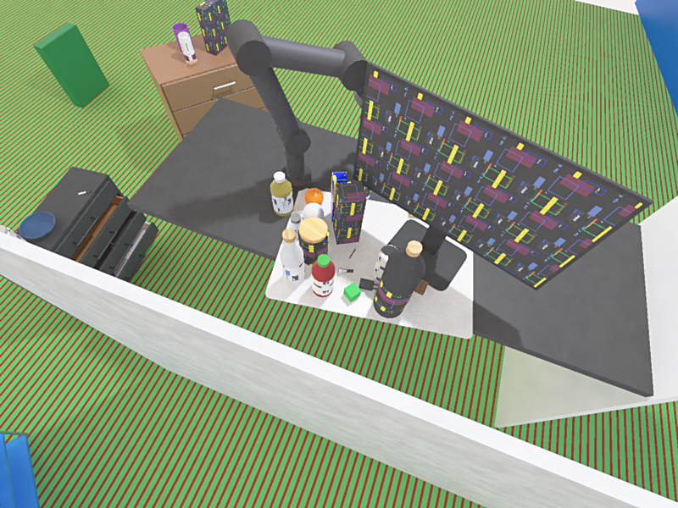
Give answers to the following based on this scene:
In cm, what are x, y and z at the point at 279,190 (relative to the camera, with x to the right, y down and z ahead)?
(-17.4, -18.4, 102.6)

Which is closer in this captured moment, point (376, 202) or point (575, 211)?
point (575, 211)

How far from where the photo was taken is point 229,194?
115.7cm

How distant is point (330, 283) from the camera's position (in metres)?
0.926

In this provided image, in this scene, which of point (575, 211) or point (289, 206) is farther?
point (289, 206)

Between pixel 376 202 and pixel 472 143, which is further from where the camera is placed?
pixel 376 202

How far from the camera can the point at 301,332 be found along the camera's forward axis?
190.0cm

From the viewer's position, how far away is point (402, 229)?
1112mm

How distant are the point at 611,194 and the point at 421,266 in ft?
1.165

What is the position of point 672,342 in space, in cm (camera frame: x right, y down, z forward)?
(85.9, 22.8, 90.8)

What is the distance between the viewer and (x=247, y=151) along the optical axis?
1256mm

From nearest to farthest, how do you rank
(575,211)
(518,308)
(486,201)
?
(575,211) < (486,201) < (518,308)

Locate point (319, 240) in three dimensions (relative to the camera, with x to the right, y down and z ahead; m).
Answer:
(-0.050, -0.035, 0.927)

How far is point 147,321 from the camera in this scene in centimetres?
58.3

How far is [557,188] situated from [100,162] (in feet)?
8.998

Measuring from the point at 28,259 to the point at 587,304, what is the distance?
128.8 cm

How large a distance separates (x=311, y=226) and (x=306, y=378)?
20.36 inches

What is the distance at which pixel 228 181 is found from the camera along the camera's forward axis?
118.4cm

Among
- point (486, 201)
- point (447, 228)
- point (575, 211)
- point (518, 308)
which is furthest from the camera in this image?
point (518, 308)

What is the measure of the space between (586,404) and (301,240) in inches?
41.84

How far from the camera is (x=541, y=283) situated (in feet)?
2.816

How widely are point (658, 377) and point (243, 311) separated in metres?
1.699

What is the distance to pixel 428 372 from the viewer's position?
183.0 centimetres
